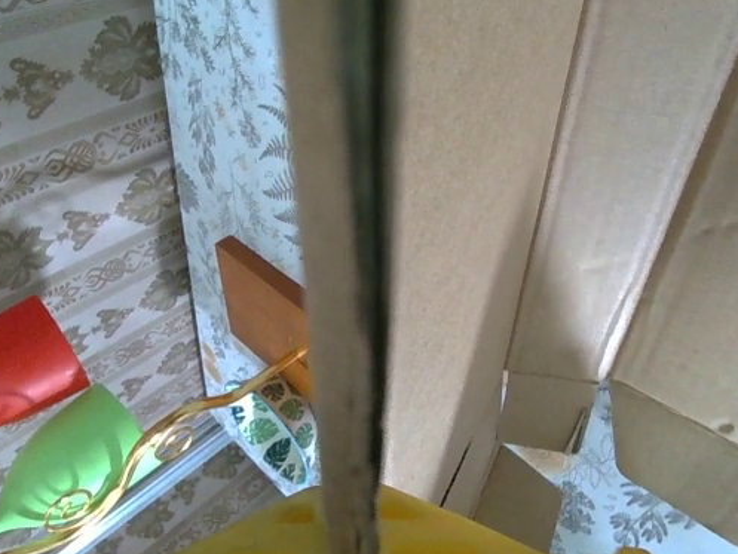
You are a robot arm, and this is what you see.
- So which is further, the spot at pixel (x=642, y=73) or the spot at pixel (x=556, y=364)?
- The spot at pixel (x=556, y=364).
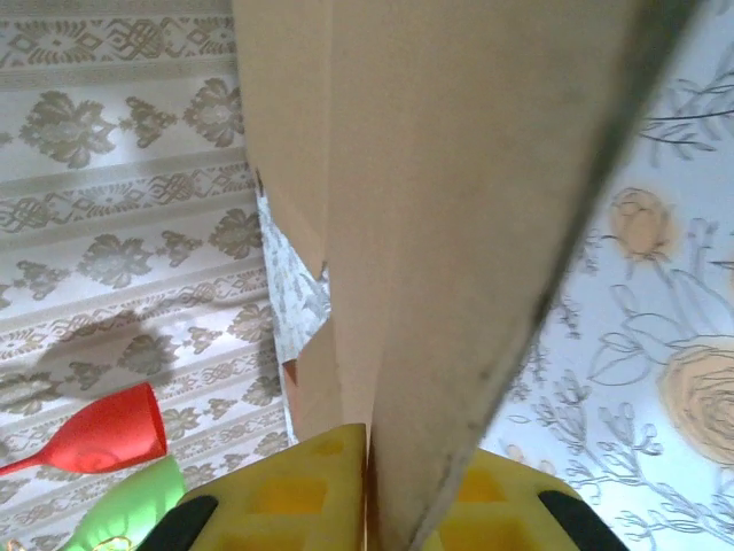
- So which is further, the spot at pixel (x=559, y=512) or the spot at pixel (x=255, y=413)?
- The spot at pixel (x=255, y=413).
